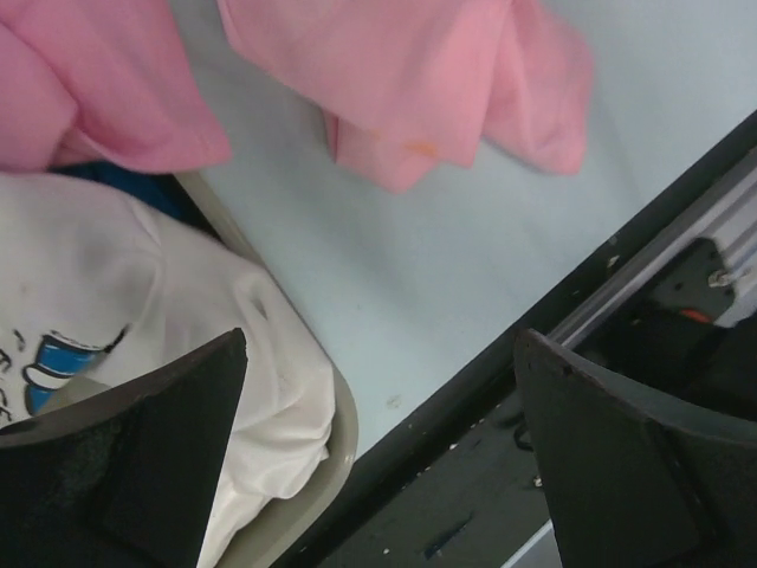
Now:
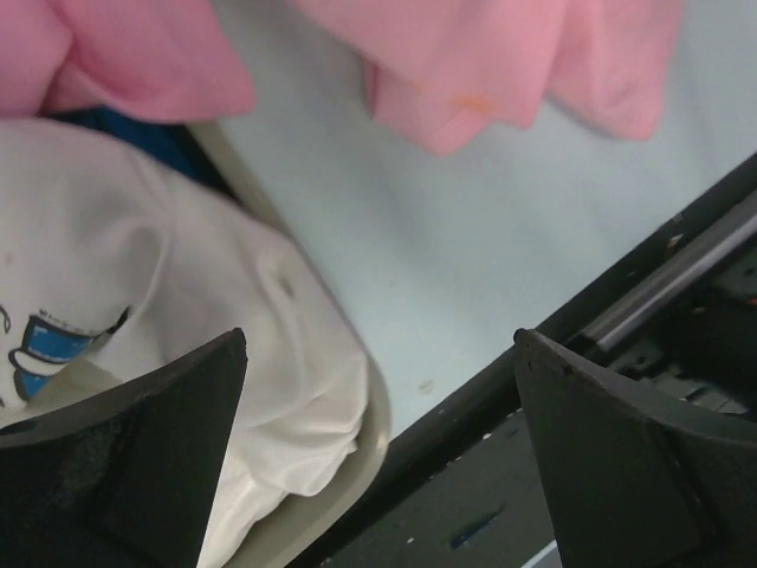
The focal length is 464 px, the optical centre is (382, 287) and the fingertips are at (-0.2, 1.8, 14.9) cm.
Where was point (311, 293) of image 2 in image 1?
[284, 314]
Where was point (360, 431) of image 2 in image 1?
[330, 437]
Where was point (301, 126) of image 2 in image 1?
[272, 172]
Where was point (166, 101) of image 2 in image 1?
[155, 154]
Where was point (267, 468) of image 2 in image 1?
[247, 471]
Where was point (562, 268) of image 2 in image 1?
[511, 288]
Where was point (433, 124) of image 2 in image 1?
[389, 167]
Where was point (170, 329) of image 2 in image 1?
[162, 346]
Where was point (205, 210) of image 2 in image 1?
[190, 245]
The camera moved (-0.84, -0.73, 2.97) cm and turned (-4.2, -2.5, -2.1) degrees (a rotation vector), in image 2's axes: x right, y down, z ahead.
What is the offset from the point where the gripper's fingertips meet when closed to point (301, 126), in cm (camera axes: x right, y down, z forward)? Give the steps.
Same point in image 1: (272, 172)
Lens distortion: small
Corrected for the turn = (272, 172) rotated by (4.2, 2.5, 2.1) degrees = (296, 133)
Shift in y = 133 − 126 = 7 px, too small to triangulate
Depth by eye ≈ 22.9 cm
Right of the camera = (x − centre x) × depth ÷ focal length = (301 − 382) × 22.9 ÷ 464 = -4.0 cm
Down from the camera = (y − centre y) × depth ÷ focal length = (126 − 287) × 22.9 ÷ 464 = -7.9 cm
Offset = (right, down, depth) − fingertips = (-4.0, -7.9, 22.9) − (-0.2, 1.8, 14.9) = (-3.8, -9.7, 8.0) cm
Between the fingers? no
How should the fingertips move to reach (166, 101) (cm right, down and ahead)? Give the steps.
Same point in image 1: (155, 154)
Lens distortion: small
Corrected for the turn = (155, 154) rotated by (4.2, 2.5, 2.1) degrees = (180, 111)
Shift in x = 180 − 166 = 14 px
Pixels from centre = 180 − 382 = -202 px
Depth = (focal length × move right − pixels from centre × move ahead) ÷ shift = (464 × (-0.84) − (-202) × 2.97) ÷ 14 = (-389.76 − (-599.94)) ÷ 14 = 210.18 ÷ 14 = 15.0 cm
Right of the camera = (x − centre x) × depth ÷ focal length = (166 − 382) × 15.0 ÷ 464 = -7.0 cm
Down from the camera = (y − centre y) × depth ÷ focal length = (101 − 287) × 15.0 ÷ 464 = -6.0 cm
Offset = (right, down, depth) − fingertips = (-7.0, -6.0, 15.0) − (-0.2, 1.8, 14.9) = (-6.8, -7.8, 0.1) cm
Between the fingers? no
